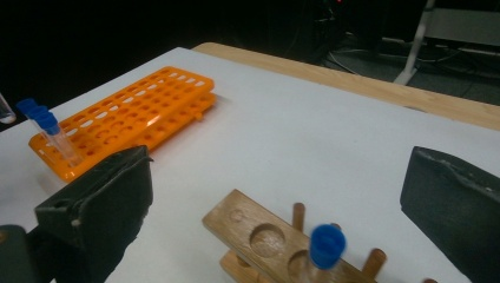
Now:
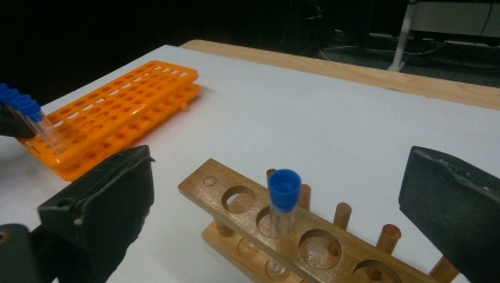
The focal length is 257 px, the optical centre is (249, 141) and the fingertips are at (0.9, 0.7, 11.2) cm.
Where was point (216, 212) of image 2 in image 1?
[245, 254]
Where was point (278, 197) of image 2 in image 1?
[321, 258]
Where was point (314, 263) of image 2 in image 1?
out of view
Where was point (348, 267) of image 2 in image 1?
out of view
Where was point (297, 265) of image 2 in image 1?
out of view
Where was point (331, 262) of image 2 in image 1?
out of view
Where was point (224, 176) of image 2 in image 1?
[251, 211]
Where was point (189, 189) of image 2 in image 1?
[214, 224]
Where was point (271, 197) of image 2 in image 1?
[311, 253]
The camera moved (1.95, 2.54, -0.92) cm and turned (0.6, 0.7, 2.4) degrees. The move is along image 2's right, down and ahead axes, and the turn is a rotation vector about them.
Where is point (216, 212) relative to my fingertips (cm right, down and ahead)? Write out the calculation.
Same point in image 1: (245, 254)
Lens distortion: small
With the camera's turn undone = (245, 254) rotated by (-0.6, -0.7, -2.4) degrees = (247, 257)
Disparity in y = 257 - 212 = 45 px
Pixels from centre = 257 - 141 = 116 px
Depth = (focal length * move down - pixels from centre * move ahead) / disparity = (257 * 2.54 - 116 * (-0.92)) / 45 = (652.78 - (-106.72)) / 45 = 759.5 / 45 = 16.9 cm
Right of the camera = (x - centre x) * depth / focal length = (216 - 249) * 16.9 / 257 = -2.2 cm
Down from the camera = (y - centre y) * depth / focal length = (212 - 141) * 16.9 / 257 = 4.7 cm
Offset = (right, down, depth) - fingertips = (-2.2, 4.7, 16.9) - (0.9, 0.7, 11.2) = (-3.1, 4.0, 5.7) cm
Is that point where the fingertips would close? no
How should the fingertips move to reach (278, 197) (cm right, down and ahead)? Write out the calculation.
Same point in image 1: (321, 258)
Lens distortion: small
With the camera's turn undone = (321, 258) rotated by (-0.6, -0.7, -2.4) degrees = (323, 258)
Disparity in y = 258 - 197 = 61 px
Pixels from centre = 258 - 141 = 117 px
Depth = (focal length * move down - pixels from centre * move ahead) / disparity = (257 * 2.54 - 117 * (-0.92)) / 61 = (652.78 - (-107.64)) / 61 = 760.42 / 61 = 12.5 cm
Right of the camera = (x - centre x) * depth / focal length = (278 - 249) * 12.5 / 257 = 1.4 cm
Down from the camera = (y - centre y) * depth / focal length = (197 - 141) * 12.5 / 257 = 2.7 cm
Offset = (right, down, depth) - fingertips = (1.4, 2.7, 12.5) - (0.9, 0.7, 11.2) = (0.5, 2.0, 1.3) cm
Is that point where the fingertips would close? no
